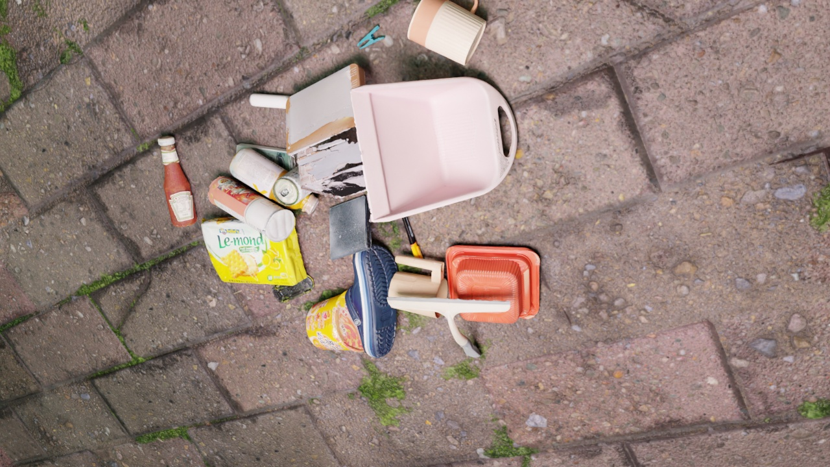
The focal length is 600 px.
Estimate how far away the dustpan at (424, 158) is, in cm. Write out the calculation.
Edge pixels: (358, 147), (517, 147)
True size ~ 26.6 cm
Apparent size = 517 - 358 = 159 px
Depth = focal length * true size / apparent size = 600 * 26.6 / 159 = 100.4 cm
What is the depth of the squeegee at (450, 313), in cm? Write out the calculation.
Edge pixels: (387, 300), (510, 306)
True size ~ 25.0 cm
Apparent size = sqrt((510 - 387)**2 + (306 - 300)**2) = 123 px
Depth = focal length * true size / apparent size = 600 * 25.0 / 123 = 122.0 cm
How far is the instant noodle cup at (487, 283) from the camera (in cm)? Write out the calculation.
Edge pixels: (447, 282), (539, 282)
True size ~ 18.2 cm
Apparent size = 539 - 447 = 92 px
Depth = focal length * true size / apparent size = 600 * 18.2 / 92 = 118.7 cm
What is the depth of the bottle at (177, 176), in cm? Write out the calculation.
Edge pixels: (167, 135), (185, 226)
True size ~ 21.1 cm
Apparent size = sqrt((185 - 167)**2 + (226 - 135)**2) = 93 px
Depth = focal length * true size / apparent size = 600 * 21.1 / 93 = 136.1 cm
